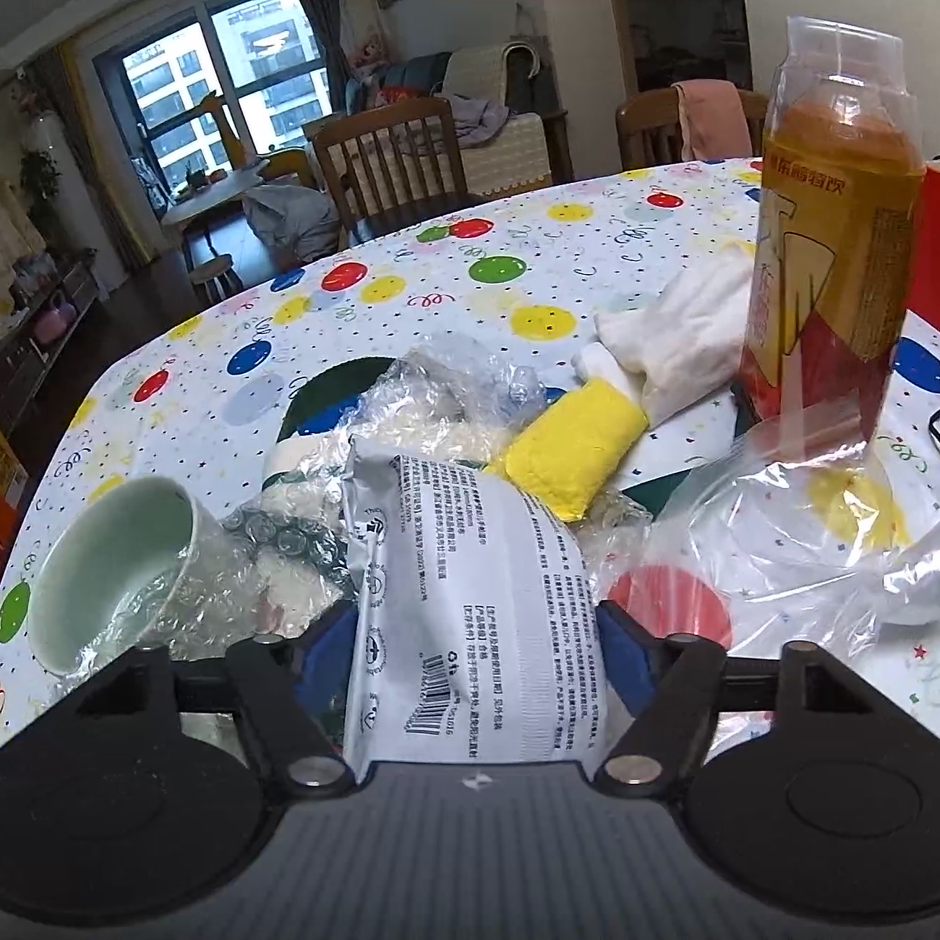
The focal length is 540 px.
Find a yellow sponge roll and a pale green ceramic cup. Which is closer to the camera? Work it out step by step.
Yellow sponge roll: pixel (575, 449), depth ≈ 20.5 cm
Pale green ceramic cup: pixel (113, 565), depth ≈ 18.2 cm
Compare the depths: 18.2 < 20.5
Answer: pale green ceramic cup
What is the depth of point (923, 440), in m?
0.197
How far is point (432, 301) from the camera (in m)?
0.367
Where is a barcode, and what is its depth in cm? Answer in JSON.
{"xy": [429, 695], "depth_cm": 11.6}
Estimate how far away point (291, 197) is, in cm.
198.0
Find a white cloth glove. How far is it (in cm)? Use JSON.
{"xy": [684, 340], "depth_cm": 23.5}
